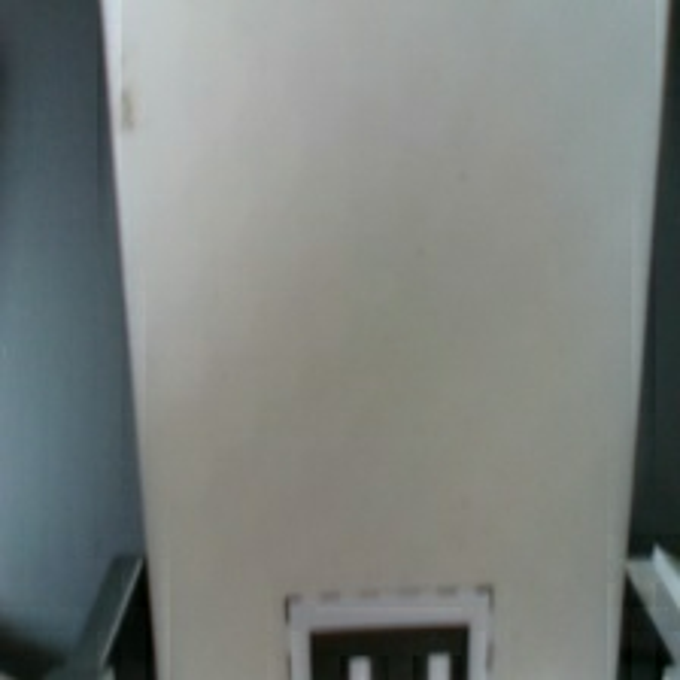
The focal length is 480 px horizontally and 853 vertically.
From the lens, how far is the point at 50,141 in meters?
0.203

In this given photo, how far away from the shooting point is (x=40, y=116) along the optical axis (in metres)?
0.200

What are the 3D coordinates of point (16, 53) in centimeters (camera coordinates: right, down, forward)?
(-13.4, -6.4, 19.5)

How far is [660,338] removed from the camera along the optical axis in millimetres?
224

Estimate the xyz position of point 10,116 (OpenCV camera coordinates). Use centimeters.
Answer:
(-13.9, -5.1, 19.9)

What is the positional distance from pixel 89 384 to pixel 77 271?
2.9 cm

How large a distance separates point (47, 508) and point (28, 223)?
0.076 metres

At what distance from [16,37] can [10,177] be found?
1.31 inches

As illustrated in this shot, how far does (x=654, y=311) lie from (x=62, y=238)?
0.266 m

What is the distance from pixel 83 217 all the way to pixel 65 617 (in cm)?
11.3

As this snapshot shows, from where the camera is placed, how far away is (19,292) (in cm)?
21.2

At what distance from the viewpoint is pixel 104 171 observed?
20.5 centimetres

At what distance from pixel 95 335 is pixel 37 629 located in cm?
9.2

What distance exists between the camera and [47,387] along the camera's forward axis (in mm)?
218

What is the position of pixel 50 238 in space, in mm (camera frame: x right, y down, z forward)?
(-128, -24, 209)

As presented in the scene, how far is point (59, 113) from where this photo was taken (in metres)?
0.201

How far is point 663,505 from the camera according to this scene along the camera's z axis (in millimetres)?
238

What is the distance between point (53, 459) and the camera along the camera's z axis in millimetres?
223
